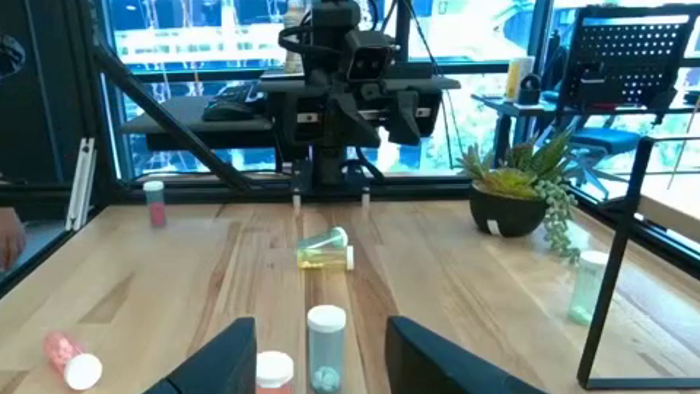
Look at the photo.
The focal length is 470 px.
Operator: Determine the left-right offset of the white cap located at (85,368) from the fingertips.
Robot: 16.1 centimetres to the left
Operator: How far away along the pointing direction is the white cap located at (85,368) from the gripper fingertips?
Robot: 20.7 centimetres
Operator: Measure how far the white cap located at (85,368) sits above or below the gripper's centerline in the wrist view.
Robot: 15.0 centimetres down
